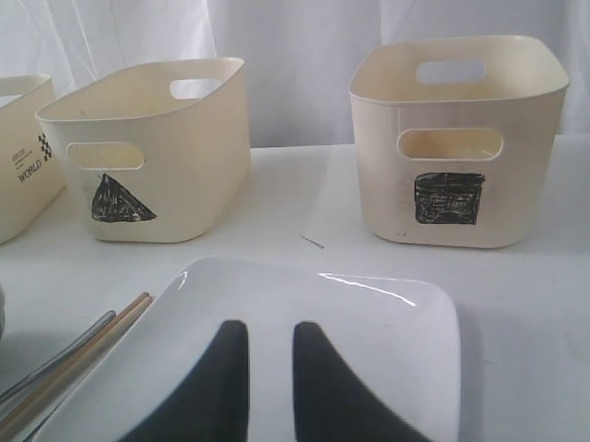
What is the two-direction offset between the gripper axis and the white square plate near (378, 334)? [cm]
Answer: Shift 9.0 cm to the right and 14.7 cm down.
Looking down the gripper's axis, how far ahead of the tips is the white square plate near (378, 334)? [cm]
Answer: I'd say 23.7 cm.
